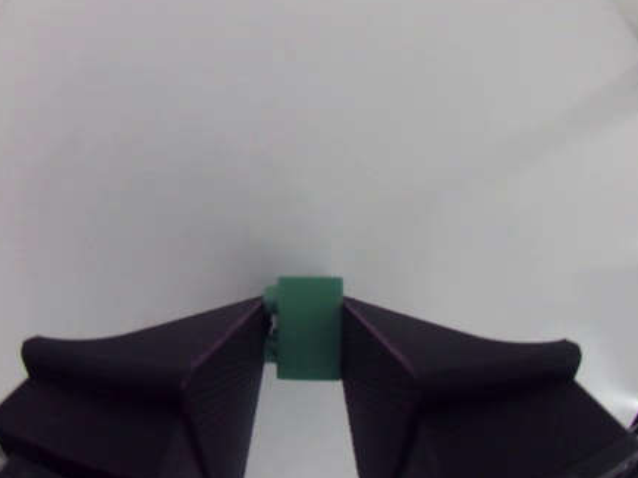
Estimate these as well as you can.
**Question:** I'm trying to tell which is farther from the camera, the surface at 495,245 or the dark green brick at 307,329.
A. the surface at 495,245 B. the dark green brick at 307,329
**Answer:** A

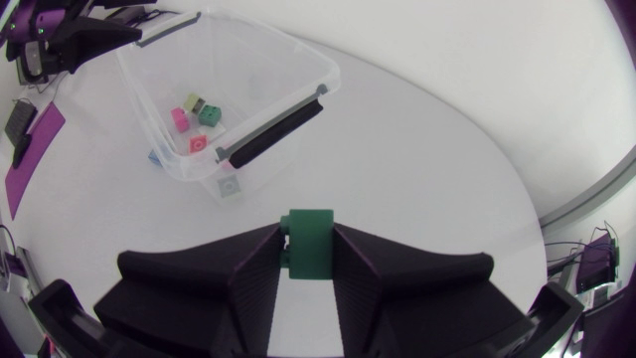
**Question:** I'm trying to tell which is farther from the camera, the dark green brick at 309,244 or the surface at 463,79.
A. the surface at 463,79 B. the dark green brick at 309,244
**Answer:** A

